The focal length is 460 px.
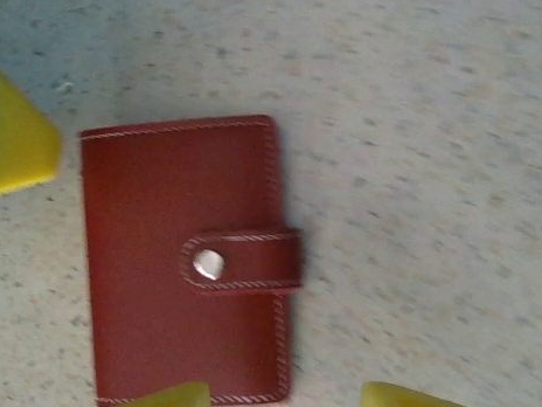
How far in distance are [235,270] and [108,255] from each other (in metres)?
0.049

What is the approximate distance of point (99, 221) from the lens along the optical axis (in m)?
0.170

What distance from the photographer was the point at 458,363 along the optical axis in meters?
0.157

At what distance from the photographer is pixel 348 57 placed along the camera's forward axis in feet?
0.559

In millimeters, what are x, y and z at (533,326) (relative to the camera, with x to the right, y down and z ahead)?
(90, 42, 152)

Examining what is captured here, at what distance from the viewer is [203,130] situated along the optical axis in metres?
0.167

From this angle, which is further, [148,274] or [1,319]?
[1,319]

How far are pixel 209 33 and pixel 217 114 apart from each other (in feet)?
0.104

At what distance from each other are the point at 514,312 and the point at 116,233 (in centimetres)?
14.4

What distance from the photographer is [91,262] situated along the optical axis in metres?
0.170

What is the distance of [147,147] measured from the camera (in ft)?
0.555

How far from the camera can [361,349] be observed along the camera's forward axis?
6.47 inches

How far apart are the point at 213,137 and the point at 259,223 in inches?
1.39

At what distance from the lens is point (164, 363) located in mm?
164

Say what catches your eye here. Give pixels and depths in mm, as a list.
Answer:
- card holder (183, 257): 163 mm
- worktop (463, 124): 161 mm

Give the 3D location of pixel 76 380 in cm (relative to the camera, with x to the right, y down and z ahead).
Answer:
(-8.2, 7.5, 18.9)

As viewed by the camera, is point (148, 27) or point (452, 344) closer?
point (452, 344)
